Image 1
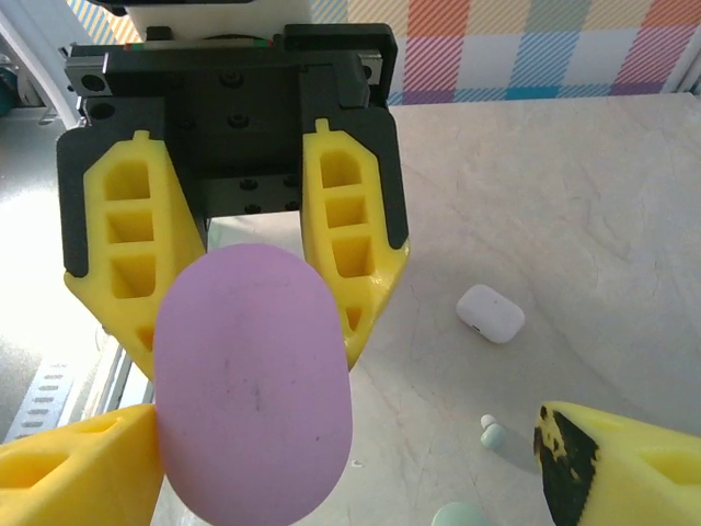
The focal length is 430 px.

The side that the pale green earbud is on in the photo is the right.
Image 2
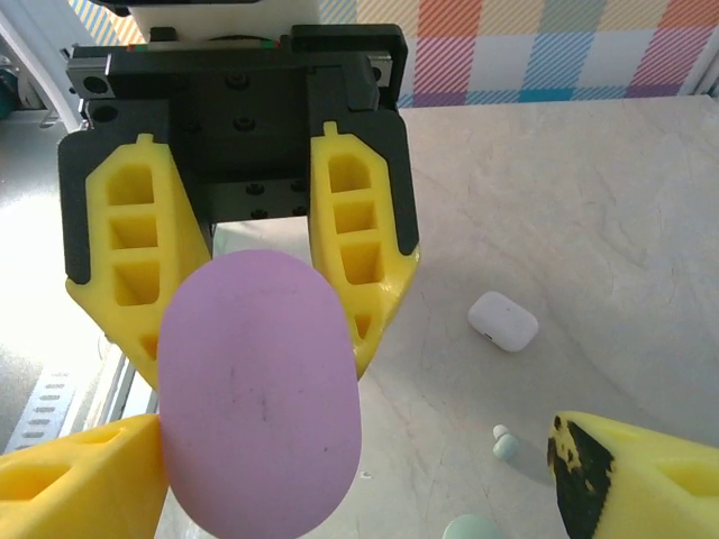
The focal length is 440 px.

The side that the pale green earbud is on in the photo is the right.
